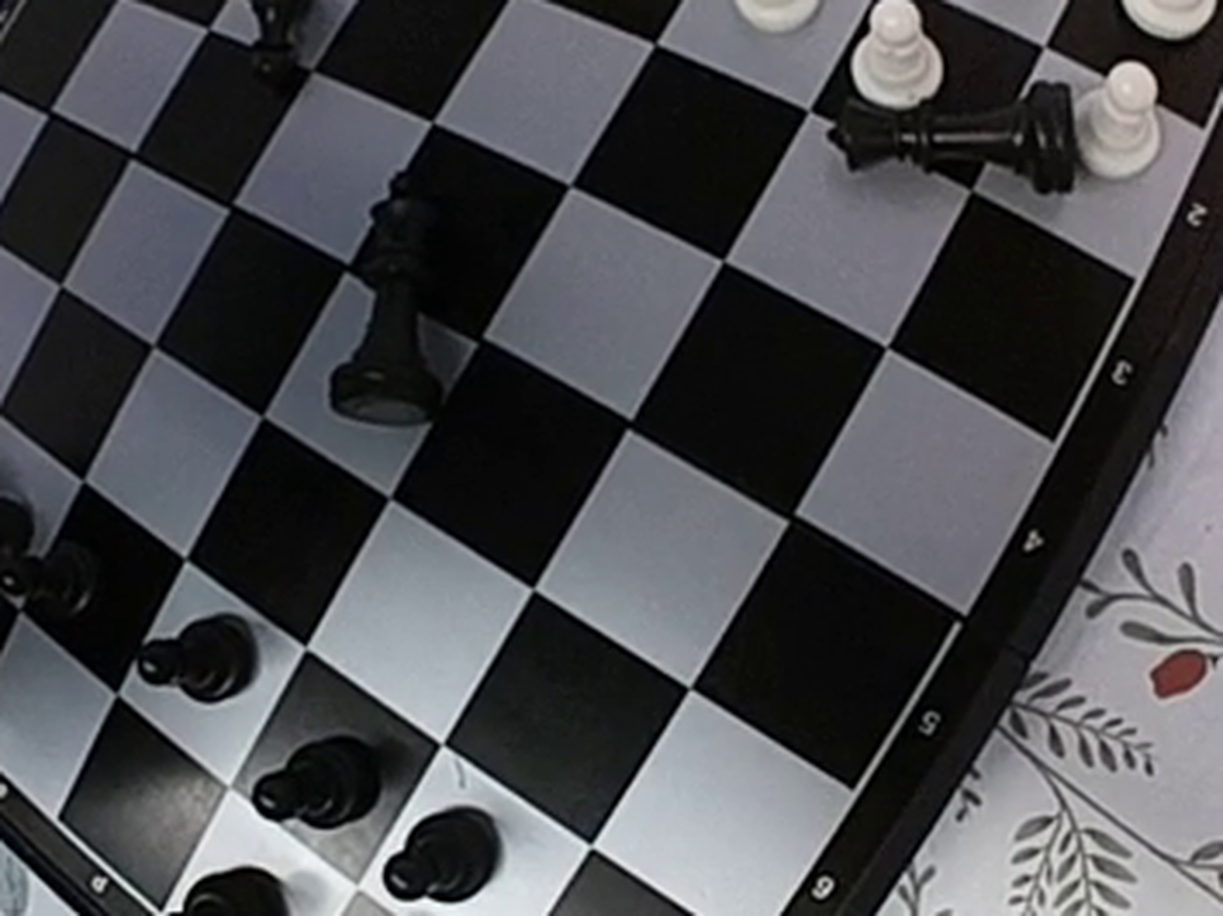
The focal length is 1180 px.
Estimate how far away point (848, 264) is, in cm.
18.8
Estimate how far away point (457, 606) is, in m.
0.204
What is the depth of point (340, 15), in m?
0.224
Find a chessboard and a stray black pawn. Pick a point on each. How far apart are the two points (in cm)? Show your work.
Chessboard: pixel (720, 561), depth ~ 19.1 cm
Stray black pawn: pixel (450, 855), depth ~ 19.5 cm
Gap across the image ~ 6.7 cm
Depth gap = 19.5 - 19.1 = 0.4 cm
Straight-line distance = sqrt(gap across the image**2 + depth gap**2) = sqrt(6.7**2 + 0.4**2) = 6.7 cm
